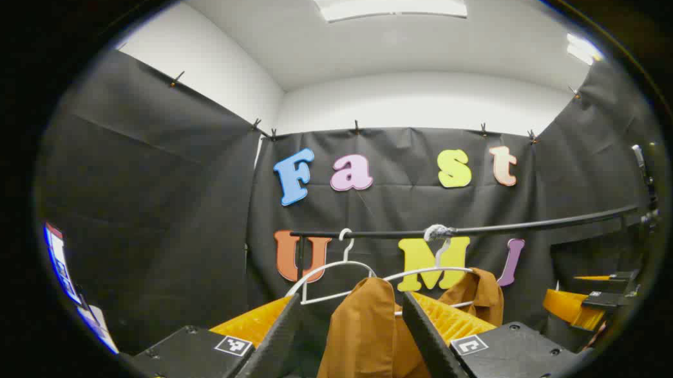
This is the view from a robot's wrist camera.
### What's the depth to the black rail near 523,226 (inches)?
8.6 in

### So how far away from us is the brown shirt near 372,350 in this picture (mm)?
230 mm

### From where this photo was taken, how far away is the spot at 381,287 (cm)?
28.2 cm

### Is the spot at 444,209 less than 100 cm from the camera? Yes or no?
yes

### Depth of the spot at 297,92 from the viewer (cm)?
243.3 cm

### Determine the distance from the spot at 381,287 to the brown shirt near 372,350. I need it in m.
0.131 m

